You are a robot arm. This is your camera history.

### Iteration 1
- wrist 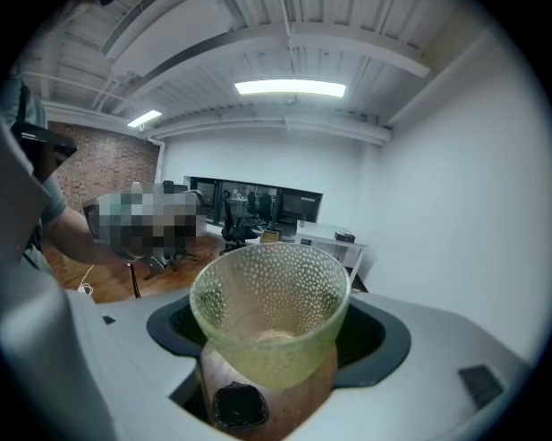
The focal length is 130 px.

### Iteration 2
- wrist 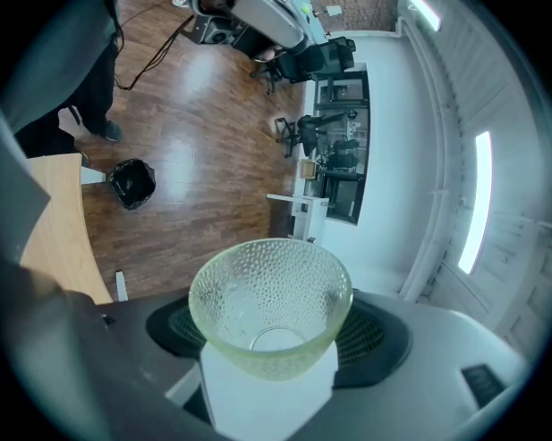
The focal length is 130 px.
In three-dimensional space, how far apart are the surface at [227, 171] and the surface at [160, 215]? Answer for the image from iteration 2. 0.68 metres
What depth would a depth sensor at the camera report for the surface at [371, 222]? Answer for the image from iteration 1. 1.66 metres
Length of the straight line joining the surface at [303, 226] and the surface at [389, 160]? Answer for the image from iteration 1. 1.42 metres
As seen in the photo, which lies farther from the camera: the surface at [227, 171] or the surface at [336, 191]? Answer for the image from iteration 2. the surface at [336, 191]
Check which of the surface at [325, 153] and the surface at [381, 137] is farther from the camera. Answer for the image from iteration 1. the surface at [325, 153]
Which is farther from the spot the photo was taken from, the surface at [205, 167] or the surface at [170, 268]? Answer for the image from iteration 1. the surface at [205, 167]
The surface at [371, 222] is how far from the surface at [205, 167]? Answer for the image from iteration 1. 3.20 metres
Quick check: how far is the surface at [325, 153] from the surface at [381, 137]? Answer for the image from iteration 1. 0.91 metres
